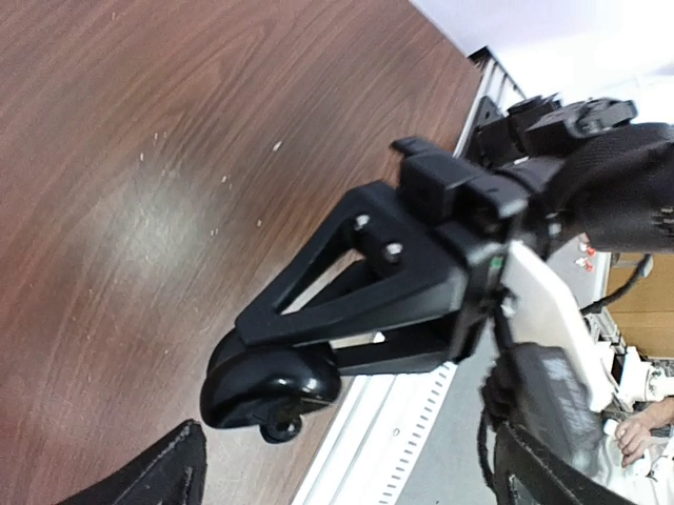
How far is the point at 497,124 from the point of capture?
1.353 ft

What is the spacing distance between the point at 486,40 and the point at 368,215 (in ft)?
1.903

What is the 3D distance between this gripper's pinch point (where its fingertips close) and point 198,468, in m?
0.046

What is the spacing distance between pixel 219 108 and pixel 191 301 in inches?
6.87

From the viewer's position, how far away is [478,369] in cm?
42.9

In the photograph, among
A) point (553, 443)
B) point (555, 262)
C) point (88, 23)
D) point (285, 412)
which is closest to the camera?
point (553, 443)

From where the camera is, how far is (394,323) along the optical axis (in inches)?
4.74

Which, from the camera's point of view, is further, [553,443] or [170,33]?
[170,33]

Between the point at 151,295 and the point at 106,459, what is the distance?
14.7 centimetres

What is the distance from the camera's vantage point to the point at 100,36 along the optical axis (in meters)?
0.231

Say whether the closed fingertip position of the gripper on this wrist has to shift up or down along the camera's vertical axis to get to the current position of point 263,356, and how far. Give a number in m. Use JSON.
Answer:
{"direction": "up", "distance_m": 0.025}

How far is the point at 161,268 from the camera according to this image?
0.258 metres

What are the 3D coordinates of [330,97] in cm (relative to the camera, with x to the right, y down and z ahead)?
(-1.7, -17.8, 35.2)

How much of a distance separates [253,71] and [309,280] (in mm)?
273

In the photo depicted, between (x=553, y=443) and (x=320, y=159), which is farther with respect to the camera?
(x=320, y=159)

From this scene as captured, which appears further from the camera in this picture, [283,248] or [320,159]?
[320,159]

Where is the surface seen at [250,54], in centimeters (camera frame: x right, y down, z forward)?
(-9.7, -21.2, 30.8)

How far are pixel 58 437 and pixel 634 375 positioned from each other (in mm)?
1173

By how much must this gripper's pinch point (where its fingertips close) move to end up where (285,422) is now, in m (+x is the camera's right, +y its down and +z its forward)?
(-0.022, 0.002, 0.021)

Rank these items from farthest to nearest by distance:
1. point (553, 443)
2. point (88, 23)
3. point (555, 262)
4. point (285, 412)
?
point (555, 262) → point (88, 23) → point (285, 412) → point (553, 443)

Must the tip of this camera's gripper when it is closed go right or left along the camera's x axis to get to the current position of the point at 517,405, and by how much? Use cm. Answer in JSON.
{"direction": "right", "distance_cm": 5.4}

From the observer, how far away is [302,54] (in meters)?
0.339

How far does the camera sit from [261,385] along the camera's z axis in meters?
0.097

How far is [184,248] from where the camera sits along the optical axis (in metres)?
0.269

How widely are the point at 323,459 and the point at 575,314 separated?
0.945ft

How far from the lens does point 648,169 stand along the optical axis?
0.103 metres

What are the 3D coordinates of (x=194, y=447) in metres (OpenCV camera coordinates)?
(-0.044, 0.053, 0.086)
